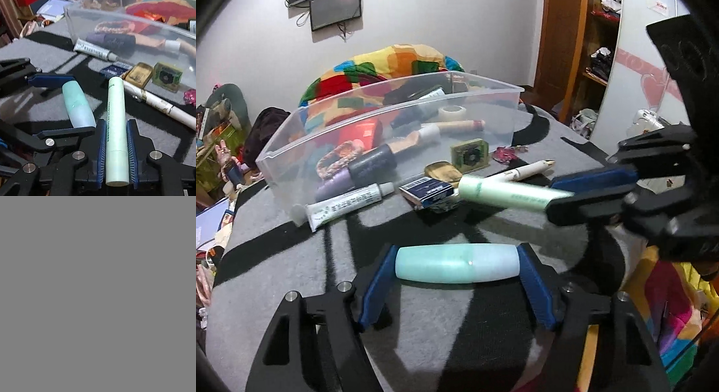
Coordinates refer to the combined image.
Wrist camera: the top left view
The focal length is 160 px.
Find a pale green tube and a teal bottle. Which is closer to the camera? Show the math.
Pale green tube: pixel (115, 110), depth ≈ 12.4 cm
Teal bottle: pixel (77, 102), depth ≈ 16.8 cm
Compare the depths: 12.4 < 16.8
Answer: pale green tube
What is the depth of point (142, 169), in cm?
6.9
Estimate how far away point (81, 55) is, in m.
0.256
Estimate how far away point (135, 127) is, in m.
0.107
